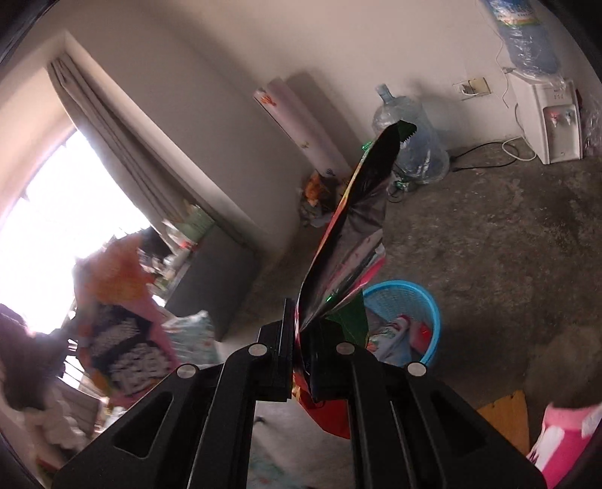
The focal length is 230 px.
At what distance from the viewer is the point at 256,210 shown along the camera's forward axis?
1.333 m

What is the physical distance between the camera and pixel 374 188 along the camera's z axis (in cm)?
8.2

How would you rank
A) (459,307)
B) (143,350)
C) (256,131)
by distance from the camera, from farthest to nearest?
(256,131) > (459,307) > (143,350)

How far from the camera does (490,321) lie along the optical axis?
1.422ft

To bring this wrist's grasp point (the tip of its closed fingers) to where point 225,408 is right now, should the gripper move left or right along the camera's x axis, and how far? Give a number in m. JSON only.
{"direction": "left", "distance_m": 0.019}

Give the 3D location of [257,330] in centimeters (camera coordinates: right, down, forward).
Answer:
(-20.5, 40.8, 108.4)

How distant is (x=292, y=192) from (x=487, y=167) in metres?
1.170

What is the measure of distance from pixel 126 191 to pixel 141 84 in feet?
2.215

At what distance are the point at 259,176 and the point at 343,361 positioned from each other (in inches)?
54.66

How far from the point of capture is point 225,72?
1145 mm

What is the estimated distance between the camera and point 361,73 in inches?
34.66

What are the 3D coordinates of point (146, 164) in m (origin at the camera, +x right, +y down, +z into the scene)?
(-0.980, -0.542, 1.182)

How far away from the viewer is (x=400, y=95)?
87.7 cm

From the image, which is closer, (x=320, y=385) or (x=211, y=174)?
(x=320, y=385)

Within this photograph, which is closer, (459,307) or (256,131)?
(459,307)

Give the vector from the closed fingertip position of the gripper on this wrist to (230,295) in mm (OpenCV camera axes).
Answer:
(-398, 240, 1162)

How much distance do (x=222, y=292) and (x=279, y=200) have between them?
0.666 m

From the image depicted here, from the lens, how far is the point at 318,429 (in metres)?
0.559

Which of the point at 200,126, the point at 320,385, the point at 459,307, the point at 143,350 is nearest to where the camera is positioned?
the point at 320,385

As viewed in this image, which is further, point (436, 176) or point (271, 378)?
point (436, 176)

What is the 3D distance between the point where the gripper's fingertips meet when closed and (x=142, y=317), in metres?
0.173

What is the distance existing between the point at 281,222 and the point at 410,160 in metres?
0.844

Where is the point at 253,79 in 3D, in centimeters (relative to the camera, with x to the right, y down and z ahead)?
(-27.8, -105.0, 114.1)

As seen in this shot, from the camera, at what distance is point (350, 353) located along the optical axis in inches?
2.80

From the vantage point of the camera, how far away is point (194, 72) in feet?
3.407

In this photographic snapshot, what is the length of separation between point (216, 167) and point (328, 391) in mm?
1299

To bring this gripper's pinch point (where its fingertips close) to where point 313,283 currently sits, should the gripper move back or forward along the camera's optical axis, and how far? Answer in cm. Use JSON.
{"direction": "back", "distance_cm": 4.5}
